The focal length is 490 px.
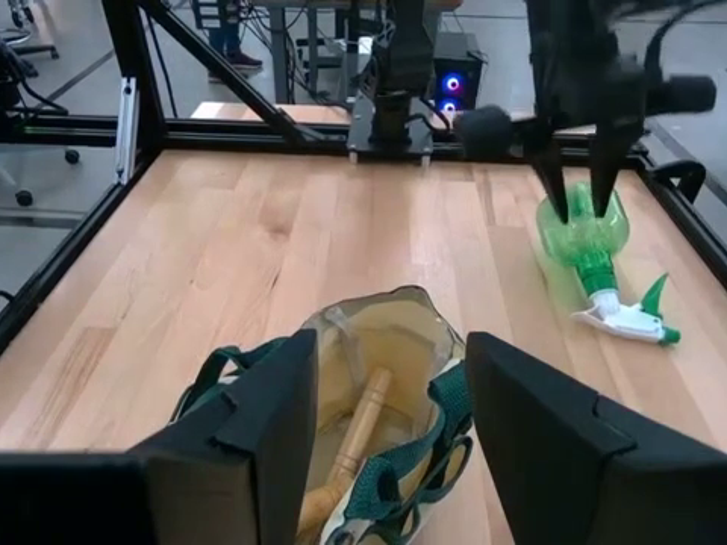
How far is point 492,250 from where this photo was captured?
565 mm

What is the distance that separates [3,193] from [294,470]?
8.374 feet

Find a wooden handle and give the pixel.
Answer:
(361,421)

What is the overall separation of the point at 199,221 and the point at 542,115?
1.314 feet

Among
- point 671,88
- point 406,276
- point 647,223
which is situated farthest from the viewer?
point 647,223

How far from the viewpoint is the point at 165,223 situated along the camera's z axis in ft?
1.932

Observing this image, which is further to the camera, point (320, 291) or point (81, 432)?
point (320, 291)

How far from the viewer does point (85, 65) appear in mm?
3041

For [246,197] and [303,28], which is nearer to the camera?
[246,197]

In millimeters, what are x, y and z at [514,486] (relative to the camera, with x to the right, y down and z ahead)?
(25, 36, 83)

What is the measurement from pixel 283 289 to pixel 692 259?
1.515ft

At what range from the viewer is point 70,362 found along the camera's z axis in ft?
1.395

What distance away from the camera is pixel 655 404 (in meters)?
0.411

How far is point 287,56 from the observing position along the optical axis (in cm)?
190.4

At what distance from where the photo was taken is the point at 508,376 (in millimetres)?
83

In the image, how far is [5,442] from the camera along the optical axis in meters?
0.364

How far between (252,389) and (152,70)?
72.5 centimetres

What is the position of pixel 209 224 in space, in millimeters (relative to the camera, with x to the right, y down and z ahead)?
(-185, -57, 588)
